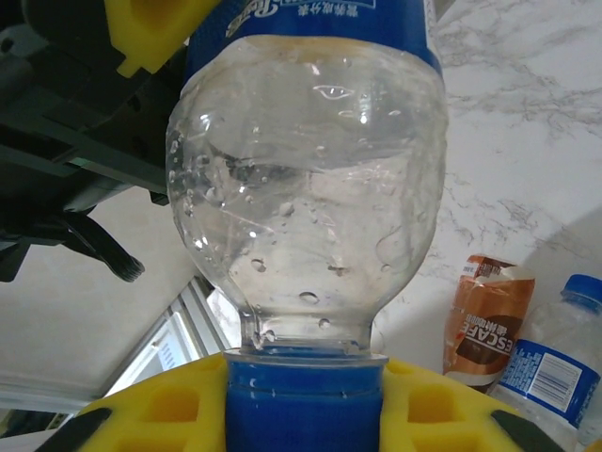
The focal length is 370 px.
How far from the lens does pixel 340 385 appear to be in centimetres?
6.7

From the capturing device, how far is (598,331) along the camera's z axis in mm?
271

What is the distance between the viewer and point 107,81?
0.073 m

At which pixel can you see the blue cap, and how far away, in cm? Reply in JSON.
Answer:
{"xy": [305, 387], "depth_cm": 6.6}

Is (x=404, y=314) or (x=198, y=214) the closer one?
(x=198, y=214)

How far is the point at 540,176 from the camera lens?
0.393 metres

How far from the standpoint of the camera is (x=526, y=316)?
31.5 cm

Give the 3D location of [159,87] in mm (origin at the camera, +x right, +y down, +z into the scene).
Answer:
(-43, -43, 112)

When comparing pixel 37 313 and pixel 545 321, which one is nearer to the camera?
pixel 545 321

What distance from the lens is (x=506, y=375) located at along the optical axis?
0.290 meters

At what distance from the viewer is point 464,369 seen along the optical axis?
1.022 ft

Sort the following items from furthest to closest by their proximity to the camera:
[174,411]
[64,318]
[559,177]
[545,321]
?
[64,318] → [559,177] → [545,321] → [174,411]

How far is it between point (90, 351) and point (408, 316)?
541 mm

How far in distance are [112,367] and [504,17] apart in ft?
2.820

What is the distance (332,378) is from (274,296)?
0.018 meters

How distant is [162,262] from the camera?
62.5cm

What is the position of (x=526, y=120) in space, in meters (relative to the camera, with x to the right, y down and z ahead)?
(0.266, -0.128, 0.432)

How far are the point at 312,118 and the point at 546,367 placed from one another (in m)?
0.298
